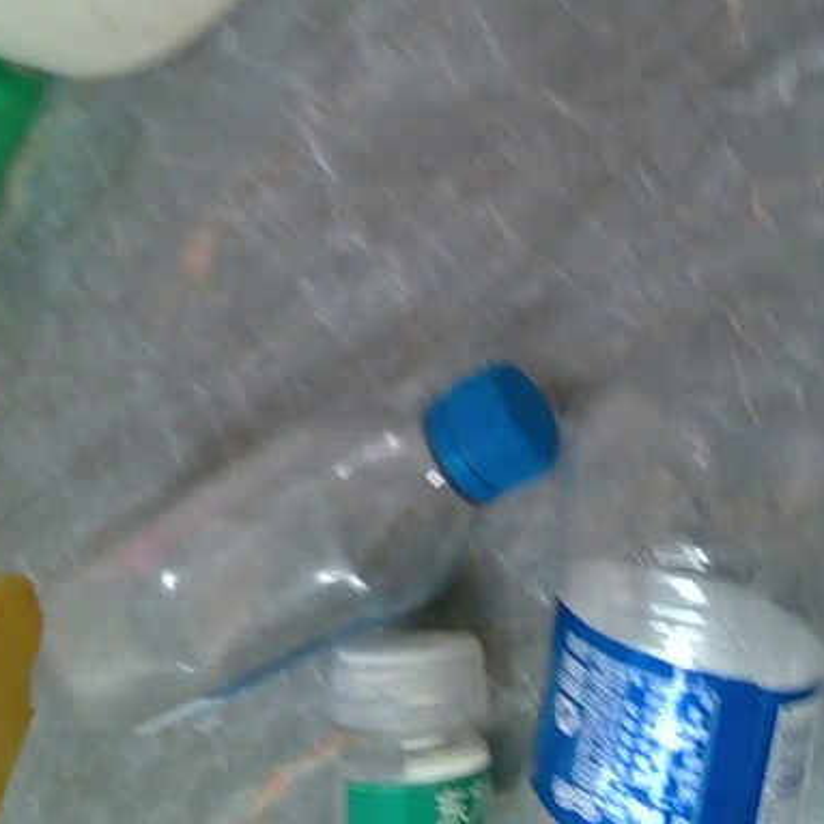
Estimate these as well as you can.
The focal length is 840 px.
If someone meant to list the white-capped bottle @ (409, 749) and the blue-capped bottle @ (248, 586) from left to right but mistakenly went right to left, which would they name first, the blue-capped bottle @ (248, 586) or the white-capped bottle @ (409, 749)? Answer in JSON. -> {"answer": "the white-capped bottle"}
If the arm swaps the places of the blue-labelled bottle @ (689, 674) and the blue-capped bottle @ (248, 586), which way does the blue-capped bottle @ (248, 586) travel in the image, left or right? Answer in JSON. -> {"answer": "right"}
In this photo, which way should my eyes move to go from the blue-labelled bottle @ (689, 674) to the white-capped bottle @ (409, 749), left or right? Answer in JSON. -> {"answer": "left"}
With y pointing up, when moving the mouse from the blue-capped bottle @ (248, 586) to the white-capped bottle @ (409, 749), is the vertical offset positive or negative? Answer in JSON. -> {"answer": "negative"}
